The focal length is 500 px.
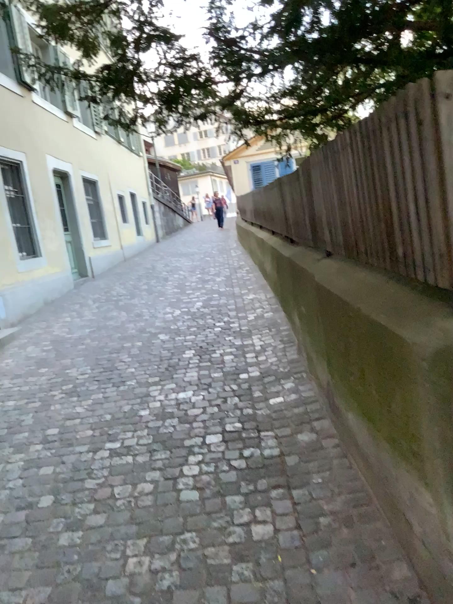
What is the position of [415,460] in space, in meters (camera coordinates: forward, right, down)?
(1.58, 0.60, 0.52)

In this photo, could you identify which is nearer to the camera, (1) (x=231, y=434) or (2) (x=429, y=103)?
(2) (x=429, y=103)

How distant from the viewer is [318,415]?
9.88 feet

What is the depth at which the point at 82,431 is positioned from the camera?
126 inches

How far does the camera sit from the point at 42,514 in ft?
7.82

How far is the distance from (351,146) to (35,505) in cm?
224

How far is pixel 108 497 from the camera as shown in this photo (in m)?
2.45

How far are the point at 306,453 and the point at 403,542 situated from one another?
816mm

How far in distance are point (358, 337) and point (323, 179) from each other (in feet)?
3.76

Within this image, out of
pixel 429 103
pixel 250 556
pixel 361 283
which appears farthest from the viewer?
pixel 361 283

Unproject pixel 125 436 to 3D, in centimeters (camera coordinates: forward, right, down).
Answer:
(307, -61, 86)

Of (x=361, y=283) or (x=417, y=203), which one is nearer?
(x=417, y=203)

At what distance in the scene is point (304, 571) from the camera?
1842mm

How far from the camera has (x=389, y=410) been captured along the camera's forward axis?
1774mm

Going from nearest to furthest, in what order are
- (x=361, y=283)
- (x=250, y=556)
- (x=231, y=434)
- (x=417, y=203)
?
(x=417, y=203), (x=250, y=556), (x=361, y=283), (x=231, y=434)

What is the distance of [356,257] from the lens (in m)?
2.54

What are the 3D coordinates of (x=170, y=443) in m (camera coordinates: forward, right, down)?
(2.93, -0.32, 0.86)

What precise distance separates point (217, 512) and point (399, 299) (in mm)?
1238

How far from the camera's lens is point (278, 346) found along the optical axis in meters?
4.39

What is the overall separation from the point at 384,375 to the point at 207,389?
2.06 metres

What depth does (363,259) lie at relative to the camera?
7.93 feet

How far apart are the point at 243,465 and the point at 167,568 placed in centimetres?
77
